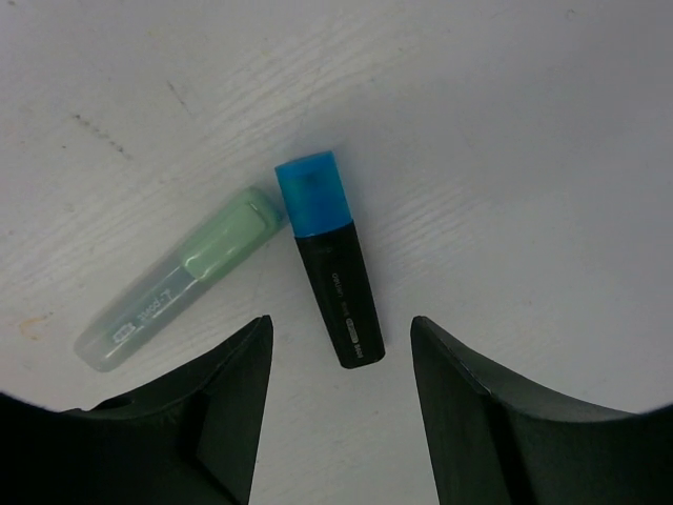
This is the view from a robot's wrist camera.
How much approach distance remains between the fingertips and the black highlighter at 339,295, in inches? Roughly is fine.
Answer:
1in
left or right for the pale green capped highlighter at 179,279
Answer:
left
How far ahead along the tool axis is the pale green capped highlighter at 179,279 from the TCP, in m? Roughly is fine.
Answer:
0.03m
